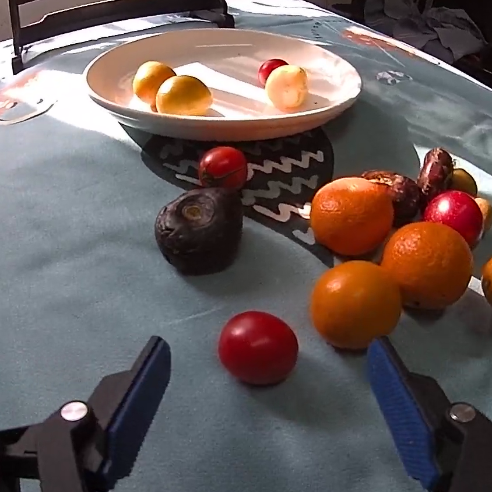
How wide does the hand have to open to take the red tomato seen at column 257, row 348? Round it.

About 3 cm

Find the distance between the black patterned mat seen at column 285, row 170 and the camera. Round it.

About 24 cm

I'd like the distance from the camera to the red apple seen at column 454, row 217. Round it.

About 18 cm

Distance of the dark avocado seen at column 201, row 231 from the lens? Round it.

About 16 cm

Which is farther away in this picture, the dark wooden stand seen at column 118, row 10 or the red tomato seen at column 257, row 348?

The dark wooden stand

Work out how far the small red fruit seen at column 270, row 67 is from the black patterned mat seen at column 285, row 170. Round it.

About 13 cm

